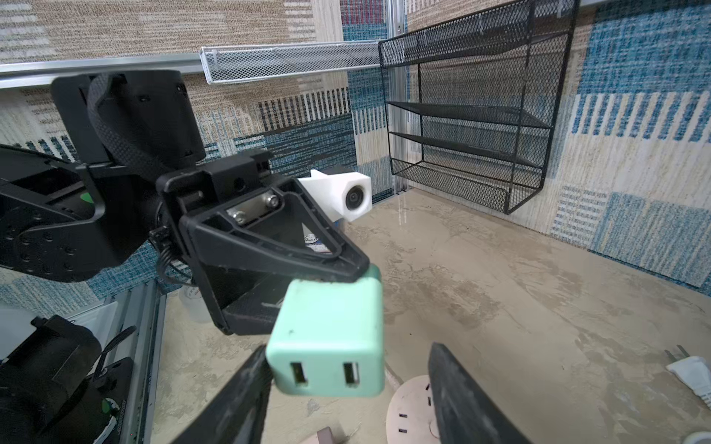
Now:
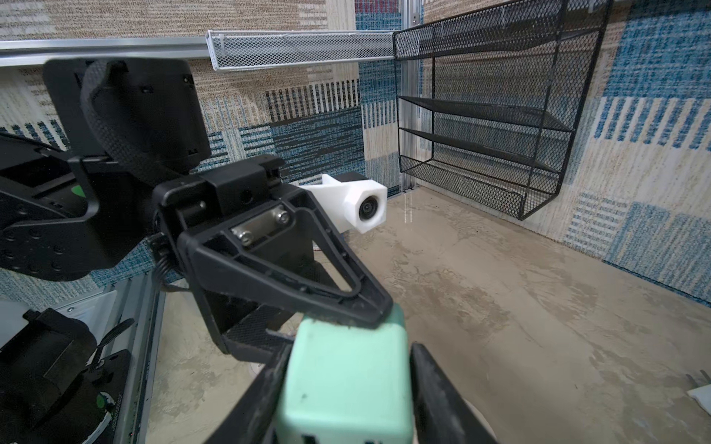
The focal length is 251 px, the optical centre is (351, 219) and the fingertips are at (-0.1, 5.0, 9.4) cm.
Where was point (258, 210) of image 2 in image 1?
[250, 195]
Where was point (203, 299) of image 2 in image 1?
[204, 276]
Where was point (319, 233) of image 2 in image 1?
[306, 213]
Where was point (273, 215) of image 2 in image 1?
[263, 199]
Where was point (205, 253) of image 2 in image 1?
[204, 229]
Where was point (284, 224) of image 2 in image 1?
[274, 207]
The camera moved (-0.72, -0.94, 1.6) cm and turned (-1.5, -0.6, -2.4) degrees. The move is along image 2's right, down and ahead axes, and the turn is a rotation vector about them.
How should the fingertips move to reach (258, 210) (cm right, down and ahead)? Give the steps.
Same point in image 1: (250, 195)
Lens distortion: small, but non-square pixels can throw off triangulation
Depth by eye ≈ 12.5 cm
Right of the camera = (x - centre x) × depth / focal length = (258 - 351) × 12.5 / 251 = -4.6 cm
Down from the camera = (y - centre y) × depth / focal length = (210 - 219) × 12.5 / 251 = -0.4 cm
Offset = (right, down, depth) - fingertips = (-4.6, -0.4, 12.5) - (-0.1, 5.0, 9.4) = (-4.5, -5.4, 3.1) cm
Would the fingertips close on that exact spot? no
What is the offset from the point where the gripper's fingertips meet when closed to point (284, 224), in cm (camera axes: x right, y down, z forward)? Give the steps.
Same point in image 1: (274, 207)
Lens distortion: small, but non-square pixels can throw off triangulation
Depth by eye ≈ 13.0 cm
Right of the camera = (x - centre x) × depth / focal length = (284 - 351) × 13.0 / 251 = -3.5 cm
Down from the camera = (y - centre y) × depth / focal length = (224 - 219) × 13.0 / 251 = 0.3 cm
Offset = (right, down, depth) - fingertips = (-3.5, 0.3, 13.0) - (-0.1, 5.0, 9.4) = (-3.4, -4.7, 3.6) cm
Would the fingertips close on that exact spot? no
